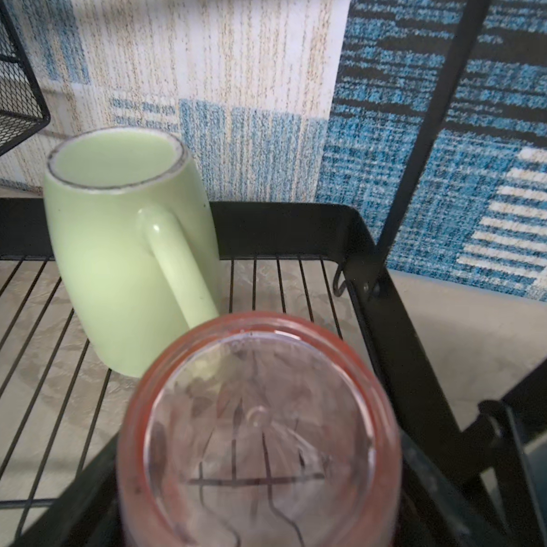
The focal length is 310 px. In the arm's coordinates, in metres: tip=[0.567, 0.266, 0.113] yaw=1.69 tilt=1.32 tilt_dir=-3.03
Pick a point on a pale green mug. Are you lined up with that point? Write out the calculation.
Pale green mug: at (114, 266)
Where the gripper would land if lowered vertically: (250, 531)
Gap right in the image ≈ -0.061 m
Gap up in the image ≈ 0.060 m
Image right, in the arm's axes = (cos(yaw), sin(yaw)) = (cos(1.69), sin(1.69)) = (-0.119, 0.993)
Image up, in the arm's axes = (-sin(yaw), cos(yaw)) = (-0.993, -0.119)
Move = gap right * image right + gap up * image up = -0.061 * (-0.119, 0.993) + 0.060 * (-0.993, -0.119) = (-0.052, -0.068) m
New position = tip + move = (0.567, 0.266) + (-0.052, -0.068) = (0.515, 0.198) m
Length of the move = sqrt((-0.052)^2 + (-0.068)^2) = 0.086 m
Lined up (within 0.02 m)? 0.086 >= 0.02, so no
